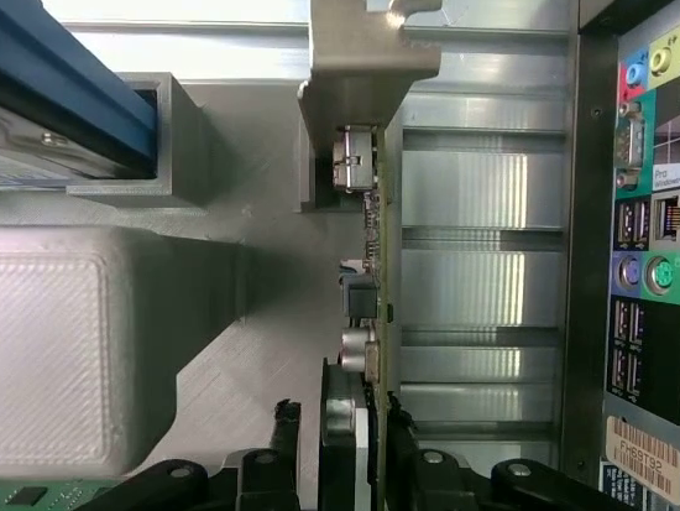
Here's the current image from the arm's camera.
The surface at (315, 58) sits 2.8 inches from the camera.
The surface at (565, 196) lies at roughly 7.6 inches from the camera.
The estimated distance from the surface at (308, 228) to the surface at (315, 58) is 4.8 inches.
